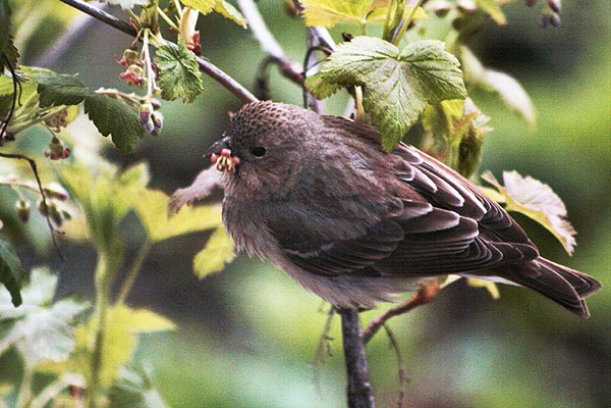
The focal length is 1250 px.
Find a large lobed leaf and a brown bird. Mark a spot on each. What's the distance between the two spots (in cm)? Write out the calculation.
Large lobed leaf: at (394, 80), depth ≈ 38.0 cm
Brown bird: at (369, 212), depth ≈ 42.9 cm
Difference across the image ≈ 4.1 cm
Depth difference = 42.9 - 38.0 = 4.9 cm
Distance = sqrt(difference across the image^2 + depth difference^2) = sqrt(4.1^2 + 4.9^2) = 6.4 cm
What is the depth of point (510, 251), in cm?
42.3
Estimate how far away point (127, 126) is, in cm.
37.1
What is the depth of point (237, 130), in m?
0.435
